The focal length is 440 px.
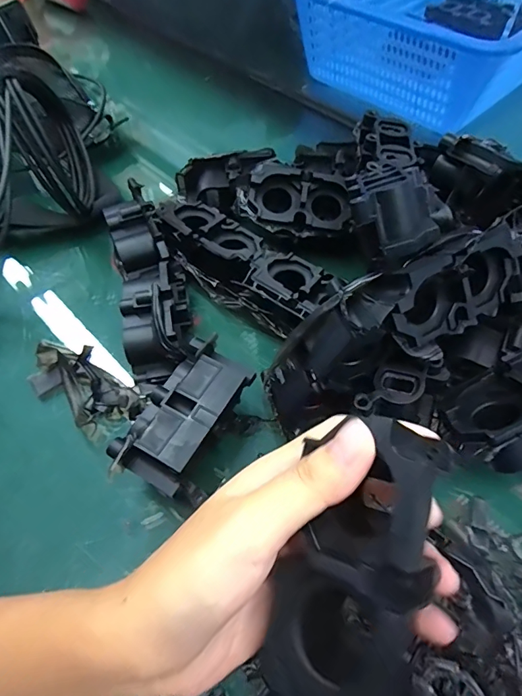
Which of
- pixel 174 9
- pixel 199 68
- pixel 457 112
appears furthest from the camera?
pixel 199 68

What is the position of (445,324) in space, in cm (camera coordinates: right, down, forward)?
(11.7, -1.5, 28.0)

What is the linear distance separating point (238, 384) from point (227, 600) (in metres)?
0.162

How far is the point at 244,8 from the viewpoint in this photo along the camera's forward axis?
2.041 feet

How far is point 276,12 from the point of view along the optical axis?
617mm

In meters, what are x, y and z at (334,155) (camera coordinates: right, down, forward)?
(0.073, -0.191, 0.438)

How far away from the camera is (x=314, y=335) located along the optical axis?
290mm

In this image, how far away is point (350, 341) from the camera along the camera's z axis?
0.854ft

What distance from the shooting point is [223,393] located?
291 millimetres

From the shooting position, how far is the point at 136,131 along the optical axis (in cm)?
125.5

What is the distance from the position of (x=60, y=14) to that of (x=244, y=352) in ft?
2.839

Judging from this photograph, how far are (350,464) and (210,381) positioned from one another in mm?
167

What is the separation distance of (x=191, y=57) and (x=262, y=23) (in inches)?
7.57

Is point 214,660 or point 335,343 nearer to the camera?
point 214,660

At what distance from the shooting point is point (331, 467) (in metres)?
0.146

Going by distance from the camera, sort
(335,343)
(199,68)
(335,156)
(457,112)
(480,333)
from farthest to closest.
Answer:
1. (199,68)
2. (457,112)
3. (335,156)
4. (480,333)
5. (335,343)

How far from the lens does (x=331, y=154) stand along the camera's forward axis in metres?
0.440

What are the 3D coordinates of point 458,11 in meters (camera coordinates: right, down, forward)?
(0.273, -0.466, 0.613)

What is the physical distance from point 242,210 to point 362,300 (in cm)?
19.0

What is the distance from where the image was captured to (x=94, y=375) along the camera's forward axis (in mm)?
345

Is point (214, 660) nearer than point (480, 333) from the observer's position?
Yes

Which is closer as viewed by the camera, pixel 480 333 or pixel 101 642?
pixel 101 642

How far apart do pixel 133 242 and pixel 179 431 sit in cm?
19.5
